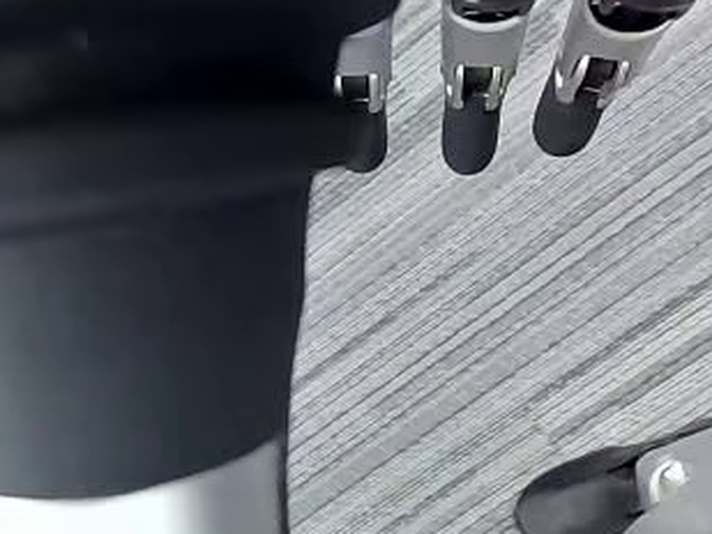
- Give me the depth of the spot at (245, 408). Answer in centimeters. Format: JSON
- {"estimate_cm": 5.0}
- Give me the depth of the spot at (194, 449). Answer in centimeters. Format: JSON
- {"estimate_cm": 4.9}
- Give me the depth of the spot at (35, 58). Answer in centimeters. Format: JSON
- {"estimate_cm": 3.9}
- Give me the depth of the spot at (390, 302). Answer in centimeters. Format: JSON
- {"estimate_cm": 65.8}
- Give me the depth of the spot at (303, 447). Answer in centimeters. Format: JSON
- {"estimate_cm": 64.8}
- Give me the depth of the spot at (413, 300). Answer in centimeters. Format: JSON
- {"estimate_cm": 65.3}
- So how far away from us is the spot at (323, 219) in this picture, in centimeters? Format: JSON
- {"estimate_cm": 69.5}
